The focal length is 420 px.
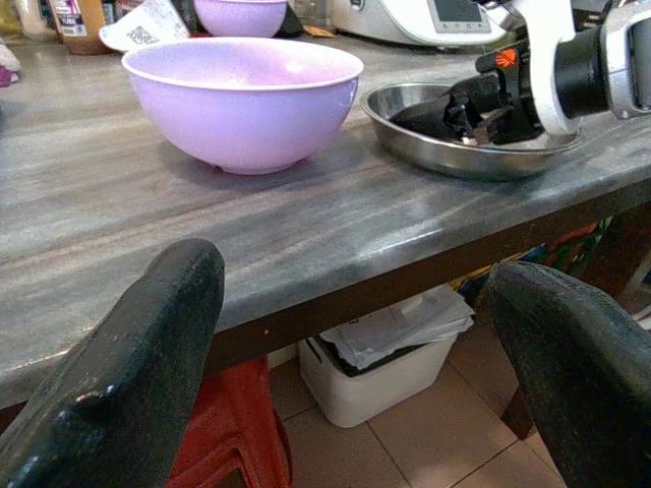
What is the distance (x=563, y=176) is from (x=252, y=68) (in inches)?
9.51

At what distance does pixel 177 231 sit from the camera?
0.690 feet

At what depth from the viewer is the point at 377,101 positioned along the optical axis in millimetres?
334

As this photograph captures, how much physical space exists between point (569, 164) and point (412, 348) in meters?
0.553

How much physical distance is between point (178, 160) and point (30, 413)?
24.7 cm

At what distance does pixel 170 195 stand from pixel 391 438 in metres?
0.824

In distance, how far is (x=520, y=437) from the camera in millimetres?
902

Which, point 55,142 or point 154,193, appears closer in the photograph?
point 154,193

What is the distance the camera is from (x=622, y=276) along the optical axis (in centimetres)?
62.6

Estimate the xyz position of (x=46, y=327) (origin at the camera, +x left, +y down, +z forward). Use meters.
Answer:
(0.107, 0.032, 0.155)

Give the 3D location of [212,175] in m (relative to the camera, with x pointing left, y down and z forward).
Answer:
(0.074, -0.043, 0.263)

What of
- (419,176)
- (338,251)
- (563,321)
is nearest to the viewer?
(563,321)

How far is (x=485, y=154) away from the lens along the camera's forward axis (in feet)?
0.837

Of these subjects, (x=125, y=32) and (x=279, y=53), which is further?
(x=125, y=32)

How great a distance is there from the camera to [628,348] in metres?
0.062

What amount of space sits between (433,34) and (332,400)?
67.2 cm

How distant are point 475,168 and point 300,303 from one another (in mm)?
147

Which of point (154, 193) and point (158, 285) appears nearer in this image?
point (158, 285)

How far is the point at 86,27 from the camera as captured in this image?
50.0 centimetres

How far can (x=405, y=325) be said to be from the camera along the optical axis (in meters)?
0.799

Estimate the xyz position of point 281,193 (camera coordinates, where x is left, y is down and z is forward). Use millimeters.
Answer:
(29, -29, 248)

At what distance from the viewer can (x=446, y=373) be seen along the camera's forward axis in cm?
103.3

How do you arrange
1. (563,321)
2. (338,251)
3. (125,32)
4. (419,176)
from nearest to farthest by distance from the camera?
1. (563,321)
2. (338,251)
3. (419,176)
4. (125,32)
